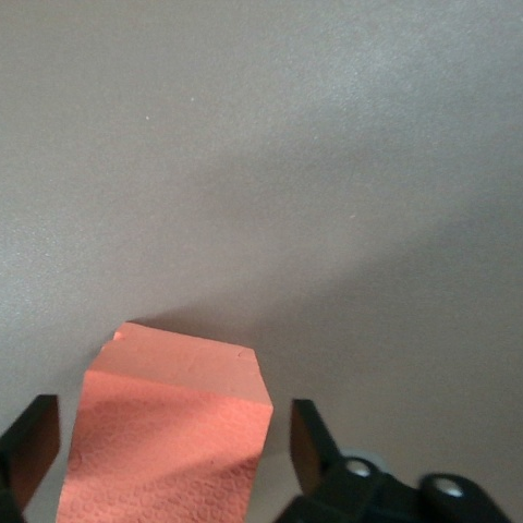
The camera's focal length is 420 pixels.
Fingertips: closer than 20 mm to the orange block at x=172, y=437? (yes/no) No
